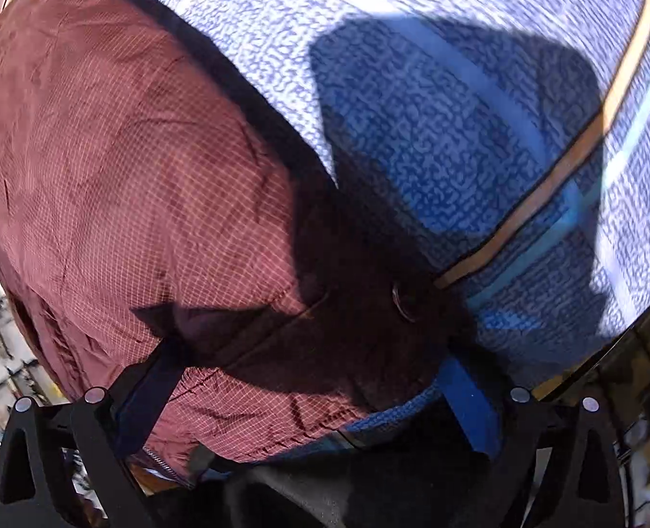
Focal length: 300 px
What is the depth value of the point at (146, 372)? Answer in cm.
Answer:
8.2
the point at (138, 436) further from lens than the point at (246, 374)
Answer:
no
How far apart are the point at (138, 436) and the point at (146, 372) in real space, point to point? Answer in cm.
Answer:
2.3
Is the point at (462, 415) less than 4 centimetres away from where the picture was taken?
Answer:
no
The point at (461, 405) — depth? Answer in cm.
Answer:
8.4
